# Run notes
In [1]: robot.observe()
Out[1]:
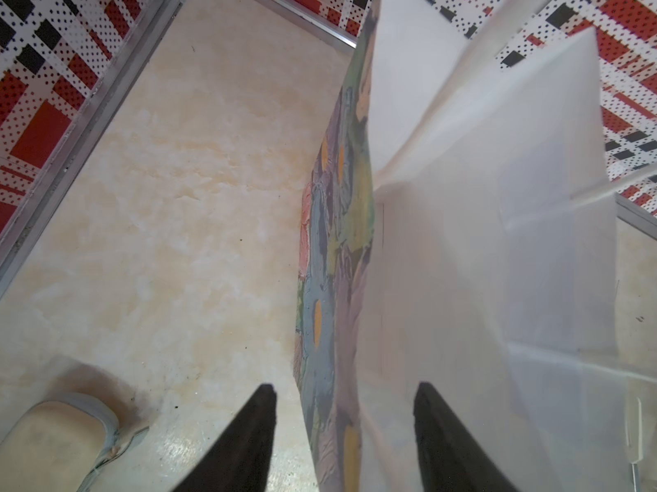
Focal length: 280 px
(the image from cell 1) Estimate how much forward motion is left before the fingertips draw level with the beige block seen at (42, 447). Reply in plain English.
3.1 in.

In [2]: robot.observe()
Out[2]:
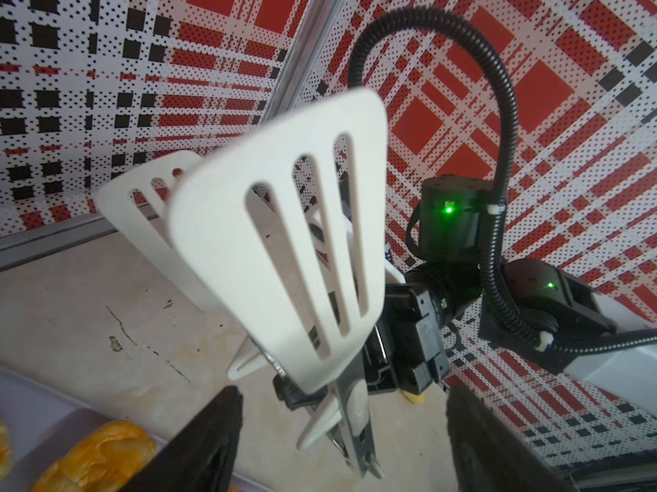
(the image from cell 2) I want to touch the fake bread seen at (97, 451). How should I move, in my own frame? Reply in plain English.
Go 9.1 in left, 7.6 in down and 3.6 in forward.

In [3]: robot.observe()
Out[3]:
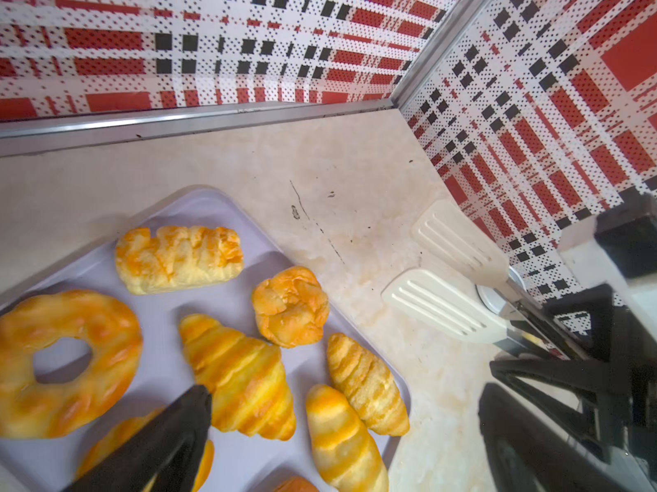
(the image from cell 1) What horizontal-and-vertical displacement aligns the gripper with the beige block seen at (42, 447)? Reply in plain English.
Go 10.0 in left and 6.3 in down.

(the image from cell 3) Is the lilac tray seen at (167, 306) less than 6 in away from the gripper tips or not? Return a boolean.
False

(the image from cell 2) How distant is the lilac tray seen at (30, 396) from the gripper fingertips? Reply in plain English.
15.2 in.

